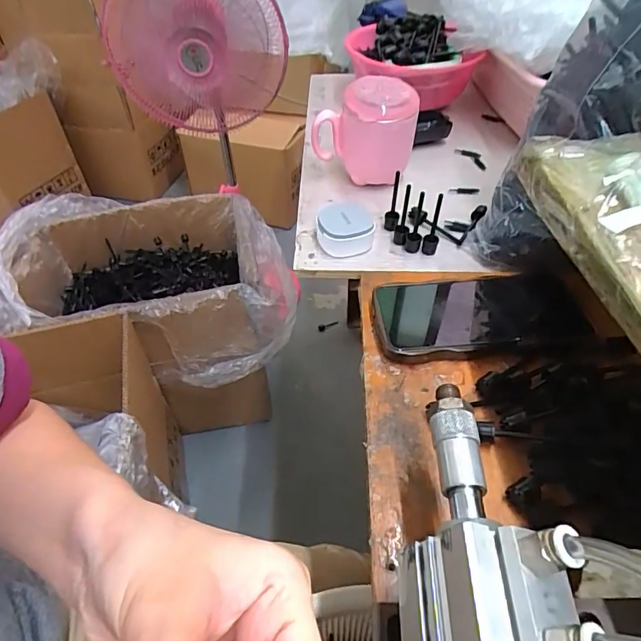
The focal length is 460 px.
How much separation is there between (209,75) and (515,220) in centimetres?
71.5

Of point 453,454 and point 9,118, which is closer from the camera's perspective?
point 453,454

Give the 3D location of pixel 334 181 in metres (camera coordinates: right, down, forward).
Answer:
(0.016, -0.165, 0.550)

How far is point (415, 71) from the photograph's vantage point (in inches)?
22.97

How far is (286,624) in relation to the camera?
0.146m

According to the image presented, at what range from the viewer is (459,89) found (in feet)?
2.045

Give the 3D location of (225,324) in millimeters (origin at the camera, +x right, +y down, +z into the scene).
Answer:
(-180, 7, 849)

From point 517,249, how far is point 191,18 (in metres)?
0.787

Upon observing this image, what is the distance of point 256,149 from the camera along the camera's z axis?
59.72 inches

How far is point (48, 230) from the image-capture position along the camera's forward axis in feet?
3.141

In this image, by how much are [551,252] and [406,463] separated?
23.0 cm

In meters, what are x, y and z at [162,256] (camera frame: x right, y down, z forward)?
(-0.355, -0.142, 1.009)

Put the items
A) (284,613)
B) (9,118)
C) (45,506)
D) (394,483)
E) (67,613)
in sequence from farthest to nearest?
(9,118) > (67,613) > (394,483) > (45,506) > (284,613)

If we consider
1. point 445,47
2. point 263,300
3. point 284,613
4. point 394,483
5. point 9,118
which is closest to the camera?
point 284,613

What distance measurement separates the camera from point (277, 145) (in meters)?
1.481

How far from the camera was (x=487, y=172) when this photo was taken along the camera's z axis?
1.830ft

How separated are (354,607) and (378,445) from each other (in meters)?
0.193

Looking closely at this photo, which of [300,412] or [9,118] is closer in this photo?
[300,412]

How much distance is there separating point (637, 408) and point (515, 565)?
187 mm

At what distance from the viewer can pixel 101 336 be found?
2.735 feet

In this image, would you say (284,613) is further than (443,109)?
No

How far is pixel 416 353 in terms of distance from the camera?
0.355m

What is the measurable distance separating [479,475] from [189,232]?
0.971 metres
